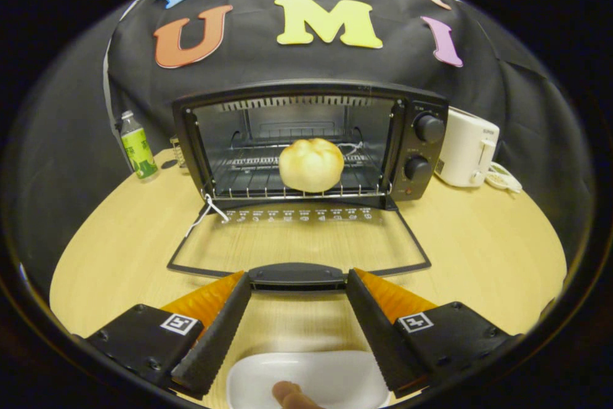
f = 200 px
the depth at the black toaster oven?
Roughly 16.9 cm.

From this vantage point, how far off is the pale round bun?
Roughly 19.6 cm.

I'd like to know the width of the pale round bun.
Roughly 6.9 cm.

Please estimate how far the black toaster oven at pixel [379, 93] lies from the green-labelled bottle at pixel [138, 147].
Roughly 48.1 cm.

